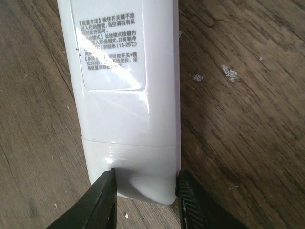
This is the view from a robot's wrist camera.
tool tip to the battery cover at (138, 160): 17 millimeters
